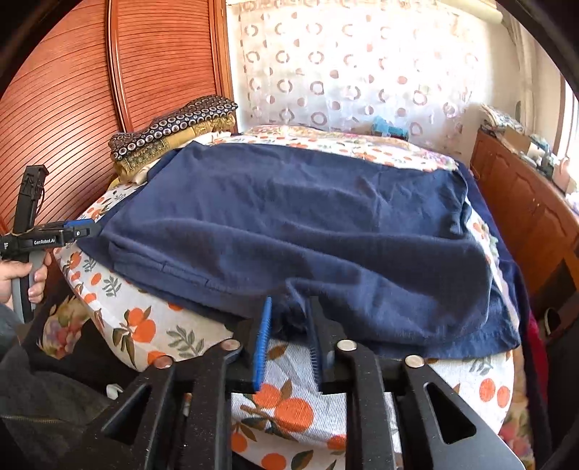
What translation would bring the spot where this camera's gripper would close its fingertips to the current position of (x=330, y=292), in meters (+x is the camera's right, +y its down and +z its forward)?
(0.027, -0.006, 0.018)

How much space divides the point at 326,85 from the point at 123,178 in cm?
197.6

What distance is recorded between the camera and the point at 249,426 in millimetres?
103

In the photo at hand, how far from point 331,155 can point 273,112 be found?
81.94 inches

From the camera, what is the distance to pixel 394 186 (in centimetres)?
25.9

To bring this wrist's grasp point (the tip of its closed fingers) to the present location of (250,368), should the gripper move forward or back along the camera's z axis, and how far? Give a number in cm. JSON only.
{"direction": "back", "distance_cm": 6.1}

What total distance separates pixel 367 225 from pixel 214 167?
246 millimetres

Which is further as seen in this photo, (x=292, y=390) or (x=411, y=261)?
(x=411, y=261)

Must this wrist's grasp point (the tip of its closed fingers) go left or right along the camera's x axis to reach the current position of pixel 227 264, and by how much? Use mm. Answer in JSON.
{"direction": "left", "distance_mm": 53}

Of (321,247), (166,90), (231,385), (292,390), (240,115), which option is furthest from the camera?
(240,115)

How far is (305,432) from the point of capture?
99 millimetres

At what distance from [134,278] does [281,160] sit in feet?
0.87

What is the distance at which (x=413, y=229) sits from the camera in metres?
0.21

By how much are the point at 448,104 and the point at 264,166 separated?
2.04 m

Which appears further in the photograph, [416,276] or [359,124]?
[359,124]

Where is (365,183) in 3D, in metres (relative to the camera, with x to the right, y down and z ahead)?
(0.099, -0.081, 0.270)

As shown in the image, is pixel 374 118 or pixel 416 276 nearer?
pixel 416 276

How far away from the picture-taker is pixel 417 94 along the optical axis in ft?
4.49

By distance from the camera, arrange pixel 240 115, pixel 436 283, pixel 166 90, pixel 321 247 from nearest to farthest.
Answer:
pixel 436 283 < pixel 321 247 < pixel 166 90 < pixel 240 115

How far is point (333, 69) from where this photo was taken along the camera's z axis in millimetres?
1504

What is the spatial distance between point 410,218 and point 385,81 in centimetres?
198.3

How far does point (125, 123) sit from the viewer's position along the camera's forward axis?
0.64 metres

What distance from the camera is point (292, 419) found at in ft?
0.34

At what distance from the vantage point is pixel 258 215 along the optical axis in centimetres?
24.2

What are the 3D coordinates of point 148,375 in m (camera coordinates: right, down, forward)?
(-0.048, 0.044, 0.055)

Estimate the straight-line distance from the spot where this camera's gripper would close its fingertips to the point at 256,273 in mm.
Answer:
55

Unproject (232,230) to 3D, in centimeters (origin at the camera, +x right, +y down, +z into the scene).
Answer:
(-5.2, -1.5, 20.2)
